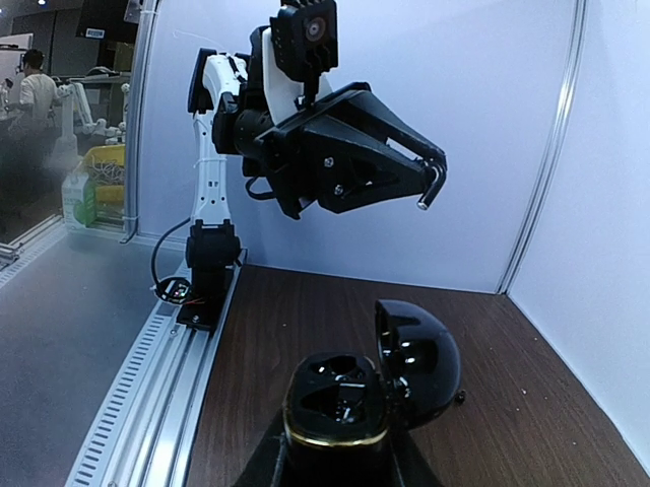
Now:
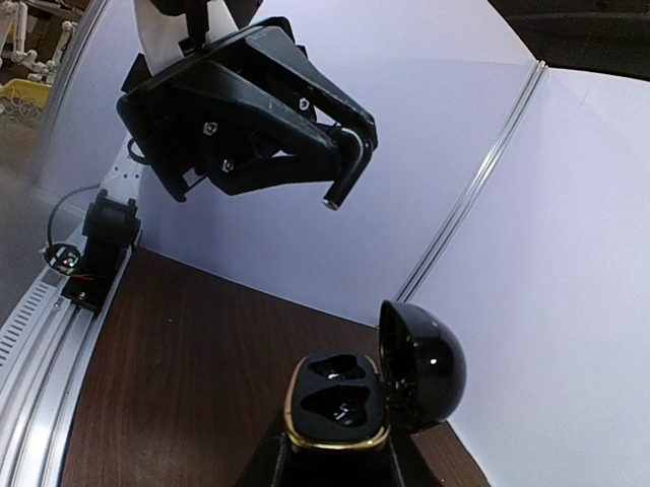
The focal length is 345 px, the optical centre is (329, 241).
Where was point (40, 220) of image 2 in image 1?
[143, 262]
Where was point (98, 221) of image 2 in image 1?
[200, 249]
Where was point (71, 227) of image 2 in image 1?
[176, 261]
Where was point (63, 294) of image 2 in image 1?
[178, 321]
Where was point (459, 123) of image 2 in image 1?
[522, 64]
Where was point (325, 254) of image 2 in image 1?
[428, 230]
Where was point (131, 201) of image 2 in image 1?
[226, 222]
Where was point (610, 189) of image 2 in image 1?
out of view
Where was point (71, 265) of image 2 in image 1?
[183, 294]
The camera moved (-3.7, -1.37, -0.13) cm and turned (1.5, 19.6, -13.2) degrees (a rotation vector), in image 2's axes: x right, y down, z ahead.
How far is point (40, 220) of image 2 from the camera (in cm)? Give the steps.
Match in image 1: (143, 262)
Lens distortion: too large to triangulate
Estimated depth ~ 49.2 cm
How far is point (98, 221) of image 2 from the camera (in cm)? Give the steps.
Match in image 1: (200, 249)
Lens distortion: too large to triangulate
Estimated depth ~ 42.5 cm
